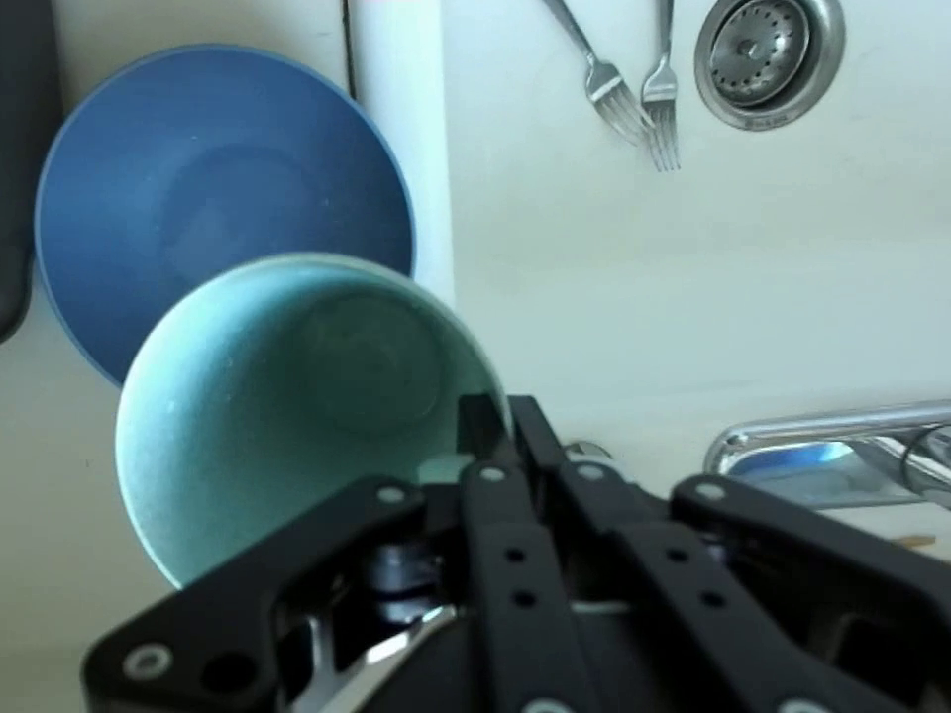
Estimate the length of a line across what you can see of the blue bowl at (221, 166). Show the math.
Physical span ≈ 16.0 cm
Edges: (38, 256), (376, 128)
Span in pixels = √((376 − 38)² + (256 − 128)²) = 361 px
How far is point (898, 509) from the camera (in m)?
0.438
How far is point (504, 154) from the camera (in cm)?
54.9
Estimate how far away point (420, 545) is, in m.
0.121
